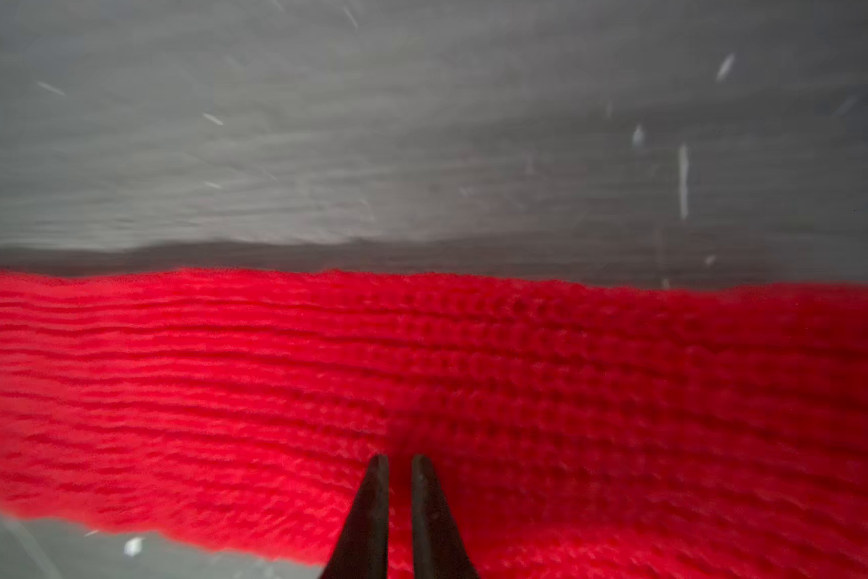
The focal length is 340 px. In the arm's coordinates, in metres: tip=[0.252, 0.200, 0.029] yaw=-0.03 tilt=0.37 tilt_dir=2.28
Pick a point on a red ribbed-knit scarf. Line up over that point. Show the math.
Red ribbed-knit scarf: at (645, 434)
Going straight down, the gripper lands at: (414, 470)
Offset right in the image ≈ 0.056 m
Offset up in the image ≈ 0.018 m
Image right, in the arm's axes = (cos(yaw), sin(yaw)) = (cos(-0.03), sin(-0.03)) = (1.000, -0.030)
Image up, in the arm's axes = (-sin(yaw), cos(yaw)) = (0.030, 1.000)
Move = offset right × image right + offset up × image up = 0.056 × (1.000, -0.030) + 0.018 × (0.030, 1.000) = (0.057, 0.016) m
Target = tip + move = (0.252, 0.200) + (0.057, 0.016) = (0.309, 0.216) m
Distance to move = √(0.057² + 0.016²) = 0.059 m
Lined up already (within 0.02 m)? 0.059 ≥ 0.02, so no
